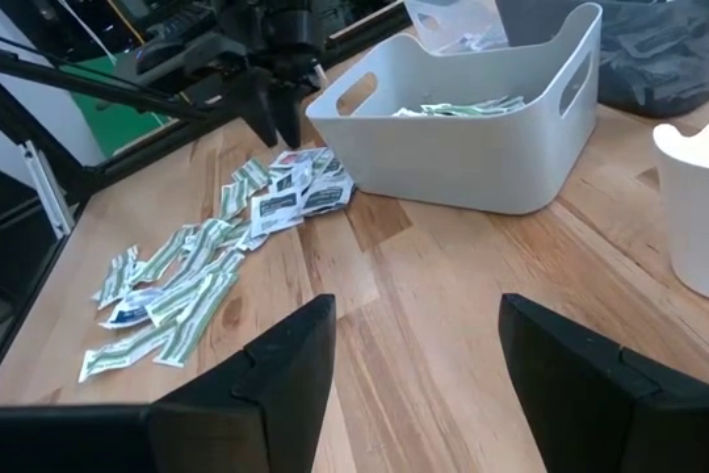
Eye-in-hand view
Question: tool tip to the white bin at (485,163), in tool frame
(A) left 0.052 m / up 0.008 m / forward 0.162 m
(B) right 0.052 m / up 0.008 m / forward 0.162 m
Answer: (B)

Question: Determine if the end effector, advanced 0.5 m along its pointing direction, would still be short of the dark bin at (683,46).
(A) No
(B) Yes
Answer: (A)

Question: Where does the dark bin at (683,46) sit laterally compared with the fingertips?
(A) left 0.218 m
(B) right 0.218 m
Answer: (B)

